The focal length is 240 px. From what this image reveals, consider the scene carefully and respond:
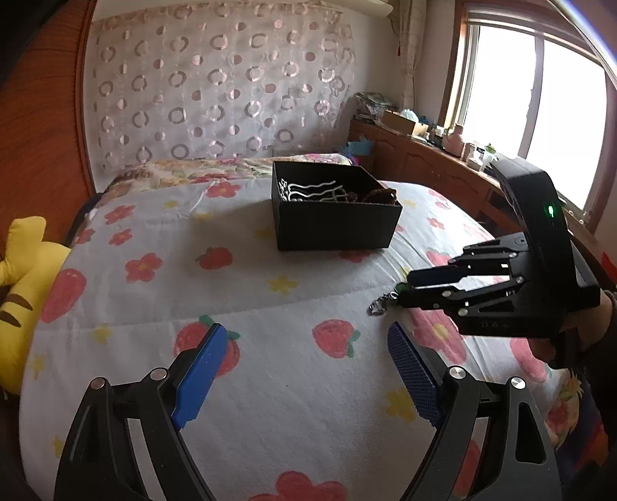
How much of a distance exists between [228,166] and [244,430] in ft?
4.196

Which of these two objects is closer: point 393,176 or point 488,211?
point 488,211

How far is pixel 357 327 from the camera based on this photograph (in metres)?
0.179

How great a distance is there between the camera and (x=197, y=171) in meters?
1.071

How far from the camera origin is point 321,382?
14.1 centimetres

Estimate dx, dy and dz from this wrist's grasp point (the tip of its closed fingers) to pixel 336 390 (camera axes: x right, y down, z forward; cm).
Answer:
(1.9, 4.8, 0.7)

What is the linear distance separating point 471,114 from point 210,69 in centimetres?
213.9

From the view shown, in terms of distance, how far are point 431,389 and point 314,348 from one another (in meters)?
0.104

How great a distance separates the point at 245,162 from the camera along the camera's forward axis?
1.214m

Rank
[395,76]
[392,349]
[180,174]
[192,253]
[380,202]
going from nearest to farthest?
[392,349], [192,253], [380,202], [180,174], [395,76]

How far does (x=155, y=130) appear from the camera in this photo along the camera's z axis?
1.401 meters

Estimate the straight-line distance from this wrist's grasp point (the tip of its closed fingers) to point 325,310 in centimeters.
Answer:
6.0

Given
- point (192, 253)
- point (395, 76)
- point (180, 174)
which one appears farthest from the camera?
point (395, 76)

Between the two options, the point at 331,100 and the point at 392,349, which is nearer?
the point at 392,349

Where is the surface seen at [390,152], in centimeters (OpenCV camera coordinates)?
(65.1, -87.5, 165.8)

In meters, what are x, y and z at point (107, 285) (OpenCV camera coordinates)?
(-0.194, 0.023, 0.168)

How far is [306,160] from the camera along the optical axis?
129.0 cm

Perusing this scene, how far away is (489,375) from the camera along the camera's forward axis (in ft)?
0.473

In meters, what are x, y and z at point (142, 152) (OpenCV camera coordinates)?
(-1.375, -0.915, 1.452)

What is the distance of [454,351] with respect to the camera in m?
0.166

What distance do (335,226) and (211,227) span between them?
141 mm

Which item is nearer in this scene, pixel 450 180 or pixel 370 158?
pixel 450 180

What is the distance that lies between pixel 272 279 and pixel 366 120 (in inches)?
86.77

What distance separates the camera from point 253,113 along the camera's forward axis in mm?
1658

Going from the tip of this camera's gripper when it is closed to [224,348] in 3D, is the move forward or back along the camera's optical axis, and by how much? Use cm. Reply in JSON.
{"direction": "back", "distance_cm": 2.2}

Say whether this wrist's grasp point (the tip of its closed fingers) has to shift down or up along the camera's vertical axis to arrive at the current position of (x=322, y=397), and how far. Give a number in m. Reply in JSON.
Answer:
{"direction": "down", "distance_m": 0.051}

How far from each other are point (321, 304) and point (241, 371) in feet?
0.280
